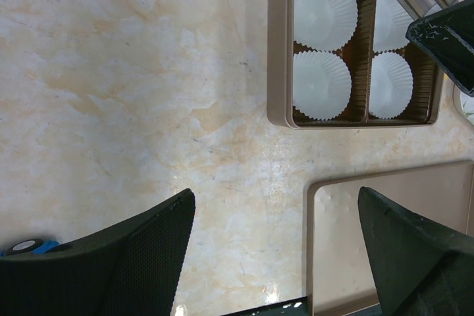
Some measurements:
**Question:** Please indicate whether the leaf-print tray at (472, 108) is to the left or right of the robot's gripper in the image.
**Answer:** Right.

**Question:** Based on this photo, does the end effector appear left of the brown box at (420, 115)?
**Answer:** Yep.

